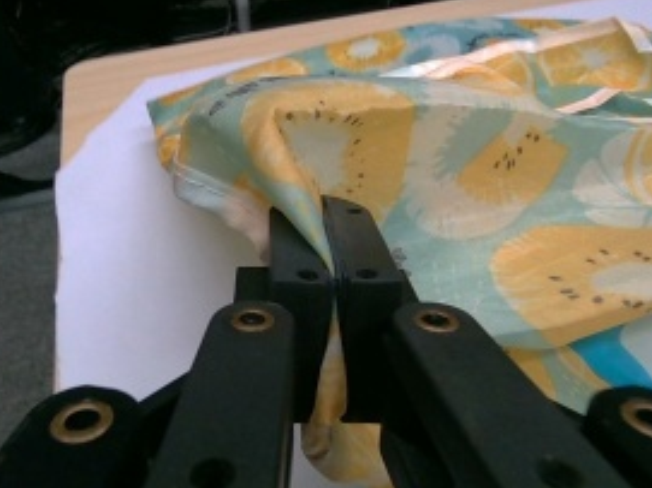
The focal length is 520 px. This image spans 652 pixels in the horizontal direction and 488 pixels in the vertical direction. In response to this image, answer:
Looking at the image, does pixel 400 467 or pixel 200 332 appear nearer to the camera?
pixel 400 467

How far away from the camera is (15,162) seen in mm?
1369

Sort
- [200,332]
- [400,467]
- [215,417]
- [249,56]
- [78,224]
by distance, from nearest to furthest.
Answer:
[215,417], [400,467], [200,332], [78,224], [249,56]

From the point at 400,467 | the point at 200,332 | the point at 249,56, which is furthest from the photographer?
the point at 249,56

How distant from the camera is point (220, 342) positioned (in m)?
0.07

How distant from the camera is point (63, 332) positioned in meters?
0.24

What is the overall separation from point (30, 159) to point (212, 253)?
4.435 ft

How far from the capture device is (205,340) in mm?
70

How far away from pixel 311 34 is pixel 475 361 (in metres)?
0.48

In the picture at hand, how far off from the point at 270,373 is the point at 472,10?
554 mm

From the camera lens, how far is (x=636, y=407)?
0.06 m

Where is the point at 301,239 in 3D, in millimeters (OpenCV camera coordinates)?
(-5, -1, 100)

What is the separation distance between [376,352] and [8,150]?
1.60 metres

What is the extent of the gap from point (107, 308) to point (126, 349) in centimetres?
2.8

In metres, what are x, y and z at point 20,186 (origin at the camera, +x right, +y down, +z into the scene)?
(-0.768, -0.145, 1.246)

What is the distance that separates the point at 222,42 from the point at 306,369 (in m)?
0.46

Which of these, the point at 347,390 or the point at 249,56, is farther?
the point at 249,56

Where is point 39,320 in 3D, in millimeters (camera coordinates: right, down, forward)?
(-581, 157, 1012)

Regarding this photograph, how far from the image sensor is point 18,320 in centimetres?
101.0

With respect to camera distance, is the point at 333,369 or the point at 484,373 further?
the point at 333,369

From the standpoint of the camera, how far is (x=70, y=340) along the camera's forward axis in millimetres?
240

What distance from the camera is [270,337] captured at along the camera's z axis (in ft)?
0.23

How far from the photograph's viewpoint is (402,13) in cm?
53.2
